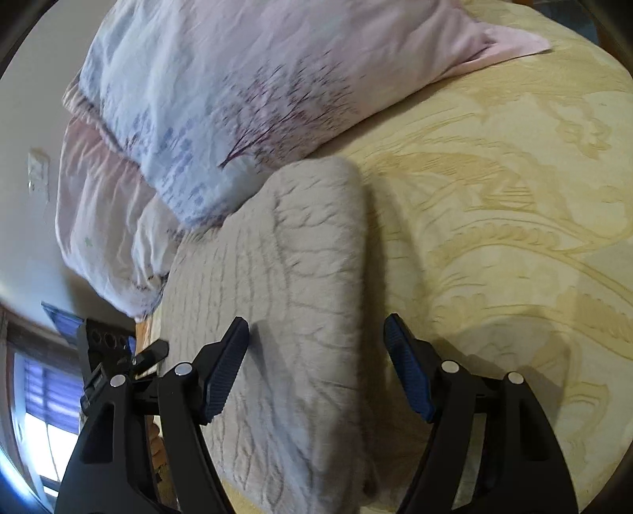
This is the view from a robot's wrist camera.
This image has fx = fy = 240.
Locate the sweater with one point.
285,277
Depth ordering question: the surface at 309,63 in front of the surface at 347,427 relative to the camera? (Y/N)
N
